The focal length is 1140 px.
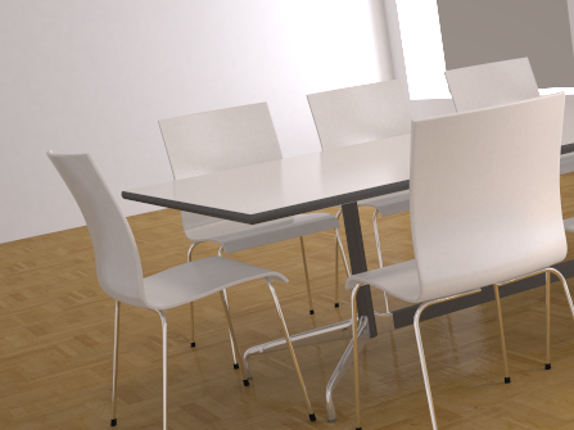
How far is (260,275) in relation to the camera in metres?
3.47

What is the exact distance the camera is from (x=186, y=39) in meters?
9.23

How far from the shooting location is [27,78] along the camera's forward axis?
876cm

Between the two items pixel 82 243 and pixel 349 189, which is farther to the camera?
pixel 82 243

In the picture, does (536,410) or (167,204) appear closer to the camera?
(536,410)

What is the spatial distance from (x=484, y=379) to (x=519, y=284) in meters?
0.63

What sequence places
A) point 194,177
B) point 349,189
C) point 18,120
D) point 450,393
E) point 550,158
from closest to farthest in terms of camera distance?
point 550,158, point 349,189, point 450,393, point 194,177, point 18,120

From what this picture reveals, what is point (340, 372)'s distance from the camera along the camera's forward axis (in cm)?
360

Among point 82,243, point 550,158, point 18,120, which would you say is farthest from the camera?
point 18,120

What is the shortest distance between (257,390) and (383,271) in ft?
3.03

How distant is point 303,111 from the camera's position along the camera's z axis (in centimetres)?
969

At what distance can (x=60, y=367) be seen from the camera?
4742 millimetres

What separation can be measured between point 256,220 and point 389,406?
855 millimetres

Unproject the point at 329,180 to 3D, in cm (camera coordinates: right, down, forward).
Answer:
(13, -11, 352)

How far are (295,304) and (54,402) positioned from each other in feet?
4.18

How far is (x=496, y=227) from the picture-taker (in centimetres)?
294

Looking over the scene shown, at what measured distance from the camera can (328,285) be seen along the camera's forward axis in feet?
17.8

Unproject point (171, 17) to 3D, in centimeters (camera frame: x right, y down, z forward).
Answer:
(-91, -157, 917)

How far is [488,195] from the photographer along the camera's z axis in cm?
292

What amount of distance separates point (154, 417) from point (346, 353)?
0.69 metres

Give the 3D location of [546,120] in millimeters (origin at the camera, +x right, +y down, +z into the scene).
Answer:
(678, -249, 2926)

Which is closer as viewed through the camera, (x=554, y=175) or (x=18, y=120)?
(x=554, y=175)

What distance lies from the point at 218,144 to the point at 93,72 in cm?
447
